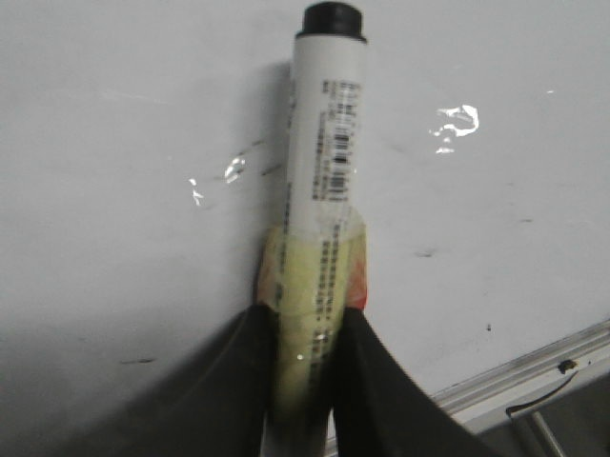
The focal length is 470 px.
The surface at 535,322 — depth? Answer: Roughly 16.2 centimetres.
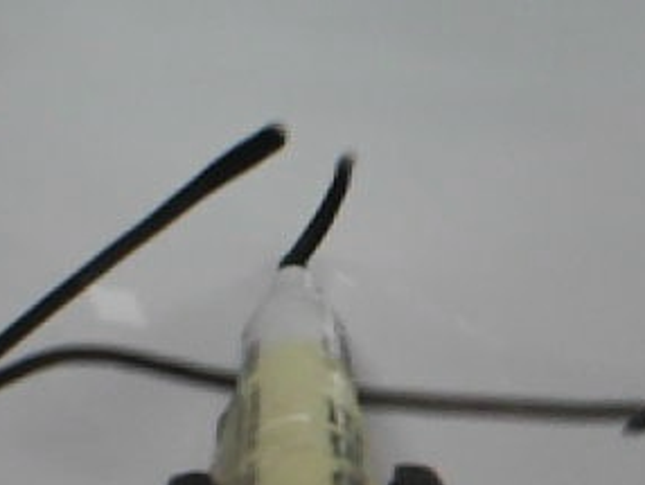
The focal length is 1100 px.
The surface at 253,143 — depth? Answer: Roughly 18.7 centimetres.
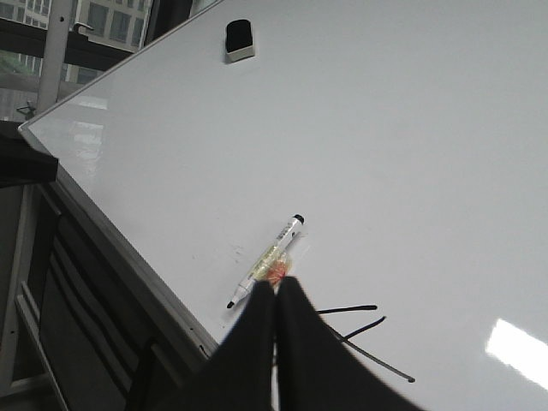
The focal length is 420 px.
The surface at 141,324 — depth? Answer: Roughly 59.7 centimetres.
